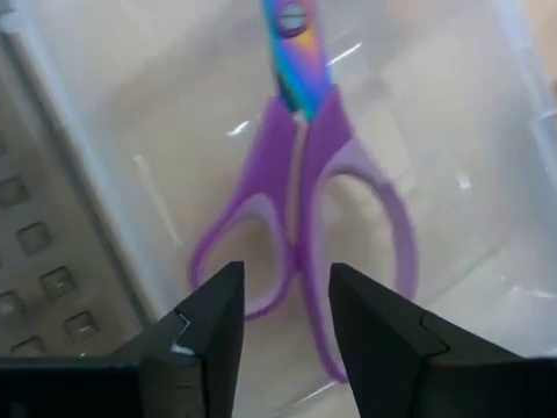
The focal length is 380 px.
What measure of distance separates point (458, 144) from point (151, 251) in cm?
12.9

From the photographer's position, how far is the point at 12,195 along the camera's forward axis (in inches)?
4.67

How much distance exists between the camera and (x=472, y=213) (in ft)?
0.522

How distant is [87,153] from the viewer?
0.125m

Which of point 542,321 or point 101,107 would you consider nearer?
point 101,107

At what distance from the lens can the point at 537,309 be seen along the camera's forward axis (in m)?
0.164

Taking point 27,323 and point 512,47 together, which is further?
point 512,47

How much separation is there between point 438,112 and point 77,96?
0.138 meters

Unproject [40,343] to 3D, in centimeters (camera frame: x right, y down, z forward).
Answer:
(-8.1, 4.5, 12.1)

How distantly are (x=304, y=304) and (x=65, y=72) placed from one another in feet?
0.391

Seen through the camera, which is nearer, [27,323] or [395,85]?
[27,323]

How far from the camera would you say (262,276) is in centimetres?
13.8

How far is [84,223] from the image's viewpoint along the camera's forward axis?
0.123 meters

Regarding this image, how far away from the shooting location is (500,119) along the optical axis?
16.3cm

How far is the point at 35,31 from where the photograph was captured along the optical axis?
12.3 cm

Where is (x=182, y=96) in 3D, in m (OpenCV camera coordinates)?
(-0.035, -0.040, 0.134)

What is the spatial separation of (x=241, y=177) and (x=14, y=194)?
7.7 cm
